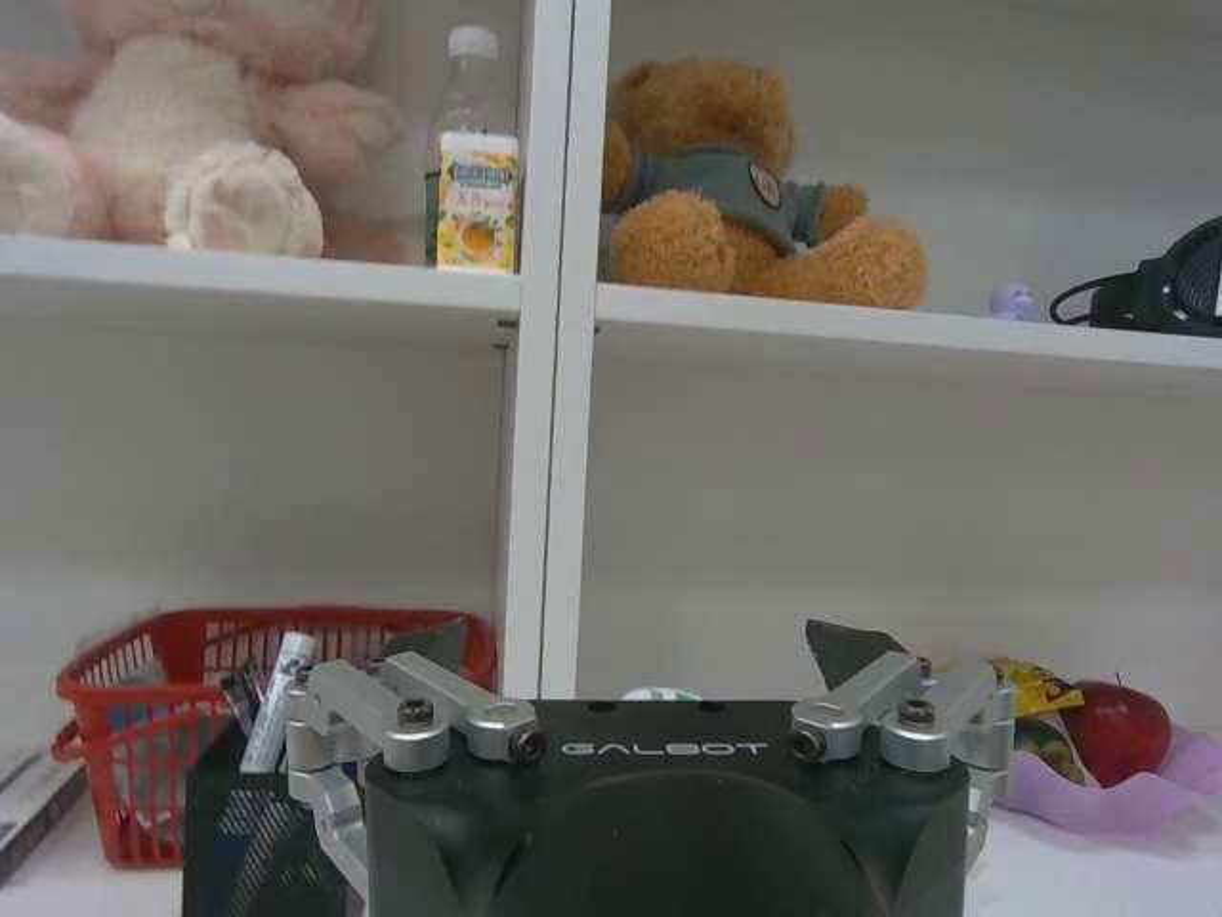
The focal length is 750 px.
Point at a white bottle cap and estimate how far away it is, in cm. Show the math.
Location: (468, 39)
Opposite edges: (449, 39), (497, 44)
Size in pixels = sqrt((497 - 449)**2 + (44 - 39)**2) = 48 px
Physical size ~ 3.0 cm
Distance = focal length * physical size / size in pixels = 750 * 3.0 / 48 = 46.9 cm
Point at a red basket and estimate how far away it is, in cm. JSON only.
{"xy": [138, 736], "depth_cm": 40.8}
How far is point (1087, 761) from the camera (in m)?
0.585
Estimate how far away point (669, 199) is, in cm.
40.2
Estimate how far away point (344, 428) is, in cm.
58.8
